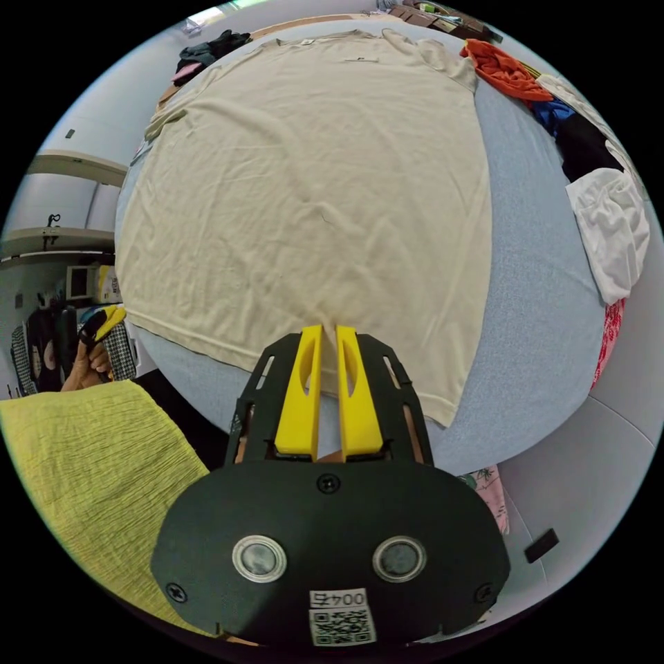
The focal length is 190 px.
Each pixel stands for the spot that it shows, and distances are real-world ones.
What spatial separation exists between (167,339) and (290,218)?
29.7cm

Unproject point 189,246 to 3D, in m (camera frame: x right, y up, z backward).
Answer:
(-0.223, 0.141, -0.227)

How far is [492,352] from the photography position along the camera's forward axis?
0.200 meters

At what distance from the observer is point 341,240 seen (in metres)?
0.199

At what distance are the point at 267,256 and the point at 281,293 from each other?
0.165 ft

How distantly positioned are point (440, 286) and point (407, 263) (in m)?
0.045

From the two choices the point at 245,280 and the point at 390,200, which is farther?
the point at 245,280

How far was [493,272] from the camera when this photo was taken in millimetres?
182

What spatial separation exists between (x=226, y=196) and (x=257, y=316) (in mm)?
186

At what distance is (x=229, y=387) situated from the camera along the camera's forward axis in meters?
0.262

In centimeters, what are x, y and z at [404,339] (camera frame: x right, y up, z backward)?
(8.0, -0.1, -21.0)

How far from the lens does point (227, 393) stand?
265 millimetres

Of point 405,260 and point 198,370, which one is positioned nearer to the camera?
point 405,260

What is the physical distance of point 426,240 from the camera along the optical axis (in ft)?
0.607

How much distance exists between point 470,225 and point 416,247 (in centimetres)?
8.2

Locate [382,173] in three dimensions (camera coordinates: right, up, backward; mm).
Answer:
(57, 197, -177)

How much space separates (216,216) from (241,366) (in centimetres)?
22.1

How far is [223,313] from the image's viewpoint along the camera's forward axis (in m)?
0.238

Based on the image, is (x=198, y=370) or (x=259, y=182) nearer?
(x=259, y=182)

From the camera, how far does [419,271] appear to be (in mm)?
193

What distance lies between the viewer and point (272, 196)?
0.199 m
